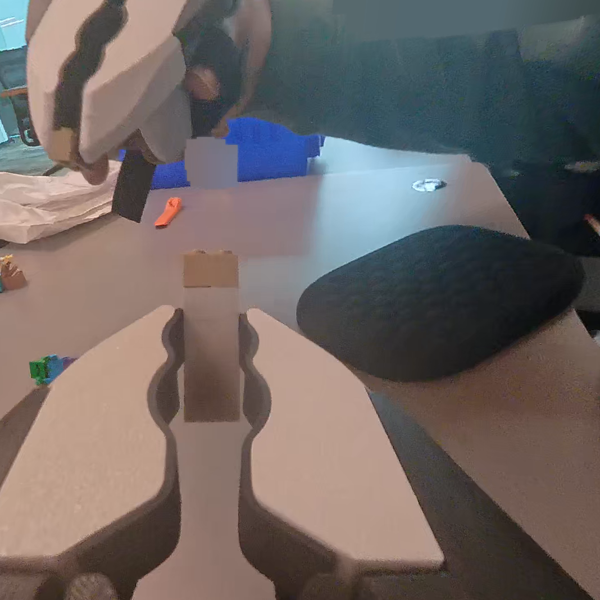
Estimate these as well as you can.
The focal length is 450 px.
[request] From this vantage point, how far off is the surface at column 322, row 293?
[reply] 12.9 inches.
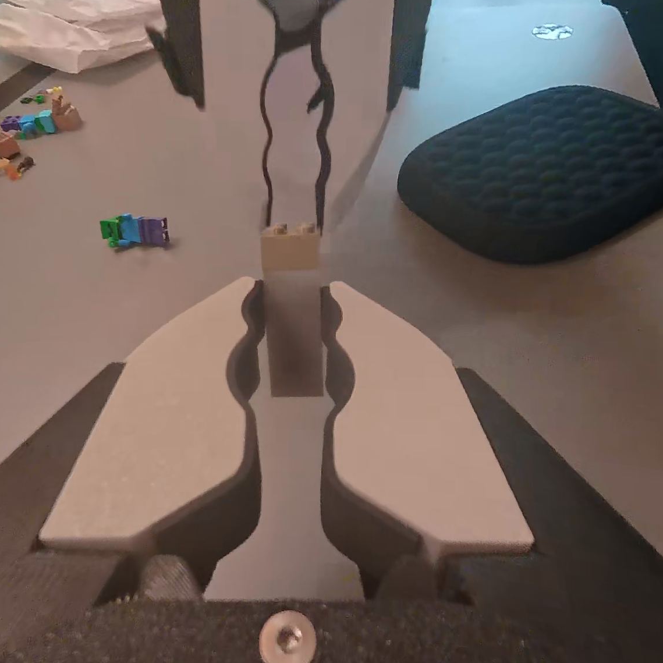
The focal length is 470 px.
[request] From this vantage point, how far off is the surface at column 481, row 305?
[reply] 9.7 inches.
